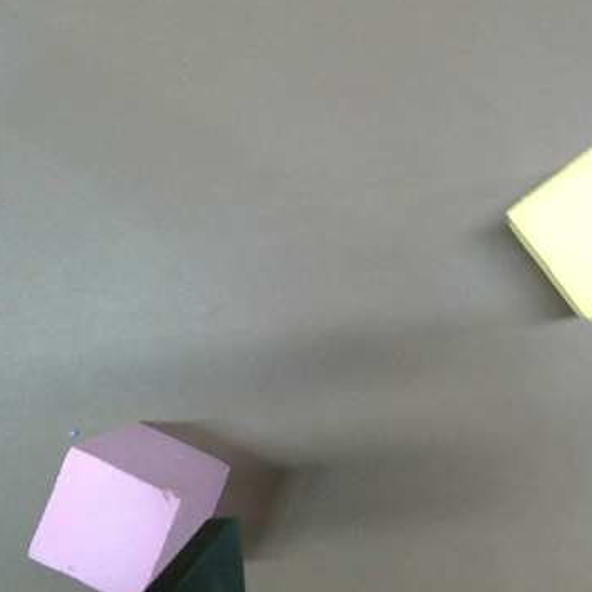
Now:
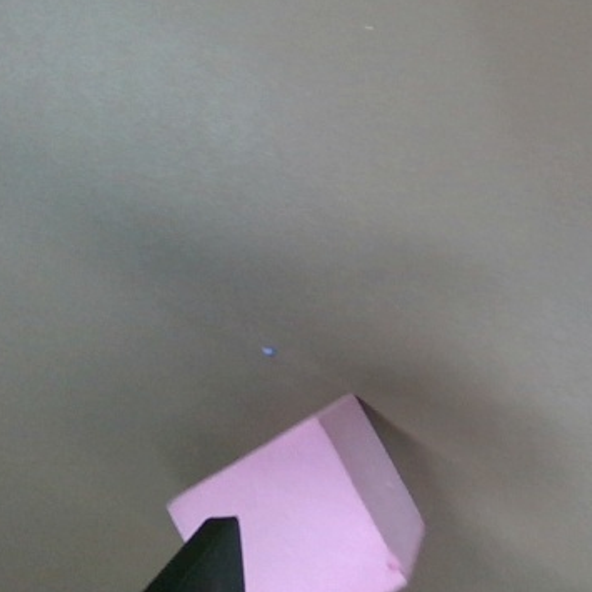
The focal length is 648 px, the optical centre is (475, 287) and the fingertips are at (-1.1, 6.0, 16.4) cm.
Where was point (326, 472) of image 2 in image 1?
[97, 474]
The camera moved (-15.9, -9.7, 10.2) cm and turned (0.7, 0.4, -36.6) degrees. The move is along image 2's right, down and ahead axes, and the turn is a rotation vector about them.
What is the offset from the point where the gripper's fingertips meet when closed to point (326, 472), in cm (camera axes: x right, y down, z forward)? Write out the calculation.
Same point in image 1: (97, 474)
Lens distortion: small
Corrected for the turn = (97, 474) rotated by (-0.7, -0.4, 36.6) degrees = (51, 217)
Disparity in x = 51 - 326 = -275 px
Pixels from centre = 51 - 475 = -424 px
Depth = (focal length * move right - pixels from centre * move ahead) / disparity = (648 * (-15.9) - (-424) * 10.2) / (-275) = (-10303.2 - (-4324.8)) / (-275) = -5978.4 / (-275) = 21.7 cm
Right of the camera = (x - centre x) * depth / focal length = (326 - 475) * 21.7 / 648 = -5.0 cm
Down from the camera = (y - centre y) * depth / focal length = (472 - 287) * 21.7 / 648 = 6.2 cm
From the fingertips = (right, down, depth) - fingertips = (-5.0, 6.2, 21.7) - (-1.1, 6.0, 16.4) = (-3.9, 0.2, 5.3) cm
Would closing now pinch that exact spot? no
